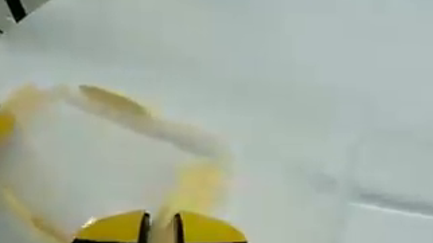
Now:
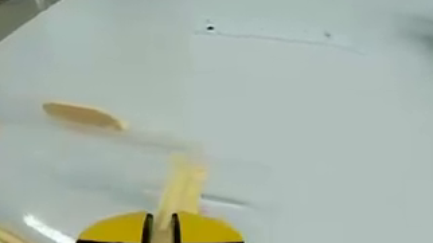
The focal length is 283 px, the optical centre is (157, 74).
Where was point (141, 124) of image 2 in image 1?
[370, 101]
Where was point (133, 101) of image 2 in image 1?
[342, 64]
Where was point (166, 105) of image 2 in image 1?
[386, 75]
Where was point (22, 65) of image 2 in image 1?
[132, 1]
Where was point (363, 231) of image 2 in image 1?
out of view
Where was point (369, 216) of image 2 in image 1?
out of view
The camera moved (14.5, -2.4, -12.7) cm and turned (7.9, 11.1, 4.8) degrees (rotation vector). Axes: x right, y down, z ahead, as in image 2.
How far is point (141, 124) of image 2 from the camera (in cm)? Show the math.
Match in image 1: (370, 101)
Lens distortion: too large to triangulate
Depth ≈ 31.9 cm
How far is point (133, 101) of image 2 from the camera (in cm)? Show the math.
Match in image 1: (342, 64)
Lens distortion: too large to triangulate
Depth ≈ 35.5 cm
